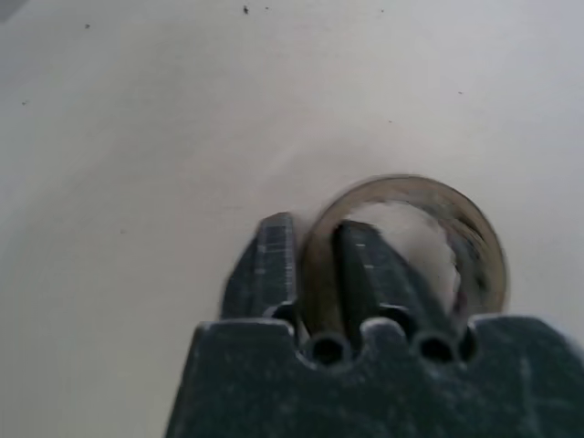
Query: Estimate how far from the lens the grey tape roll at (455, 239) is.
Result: I'd say 11 cm.
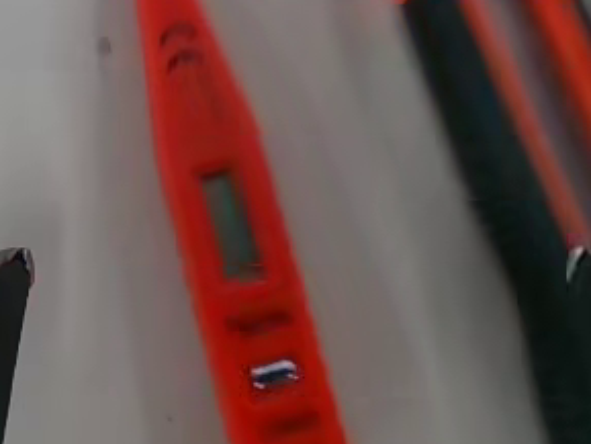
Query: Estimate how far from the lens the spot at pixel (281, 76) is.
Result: I'd say 14 cm.
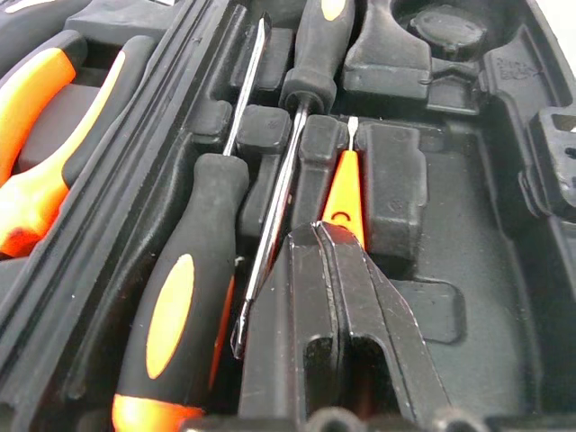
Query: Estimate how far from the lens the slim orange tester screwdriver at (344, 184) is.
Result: I'd say 11 cm.
